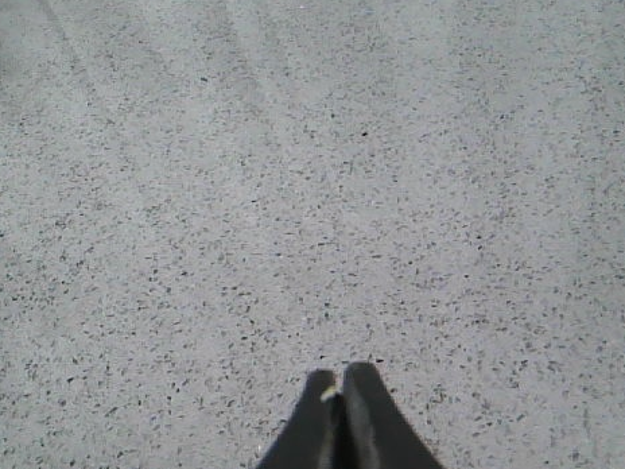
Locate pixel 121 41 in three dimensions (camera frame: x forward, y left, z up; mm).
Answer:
(488, 137, 140)

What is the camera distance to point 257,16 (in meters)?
0.479

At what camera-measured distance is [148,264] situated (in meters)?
0.327

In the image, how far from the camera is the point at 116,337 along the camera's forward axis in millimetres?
299

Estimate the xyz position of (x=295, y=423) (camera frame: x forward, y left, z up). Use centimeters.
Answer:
(9.2, 0.2, -2.6)

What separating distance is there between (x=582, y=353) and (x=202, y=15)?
36.7cm

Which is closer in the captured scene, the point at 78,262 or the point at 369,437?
the point at 369,437

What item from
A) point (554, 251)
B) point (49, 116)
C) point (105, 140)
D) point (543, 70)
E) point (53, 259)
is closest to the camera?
point (554, 251)

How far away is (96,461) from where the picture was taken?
0.259 meters

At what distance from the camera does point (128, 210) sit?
1.172 feet

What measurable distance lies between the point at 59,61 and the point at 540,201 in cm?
35.1

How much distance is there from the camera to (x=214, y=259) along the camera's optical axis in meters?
0.321

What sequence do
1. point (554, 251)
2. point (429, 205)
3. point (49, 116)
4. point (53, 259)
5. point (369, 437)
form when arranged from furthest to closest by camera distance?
point (49, 116) > point (53, 259) > point (429, 205) > point (554, 251) > point (369, 437)

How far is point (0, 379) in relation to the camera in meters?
0.295

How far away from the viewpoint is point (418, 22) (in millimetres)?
435

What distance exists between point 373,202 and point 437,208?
0.031 metres

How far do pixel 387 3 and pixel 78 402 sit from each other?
1.070ft

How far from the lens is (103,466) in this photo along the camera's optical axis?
257mm

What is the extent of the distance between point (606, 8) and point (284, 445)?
1.329 feet

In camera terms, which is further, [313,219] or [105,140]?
[105,140]

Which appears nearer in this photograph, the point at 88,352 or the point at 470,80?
the point at 88,352

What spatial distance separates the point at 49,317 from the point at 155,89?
0.587 ft

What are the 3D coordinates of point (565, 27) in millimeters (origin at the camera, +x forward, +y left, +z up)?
(401, -154, 126)
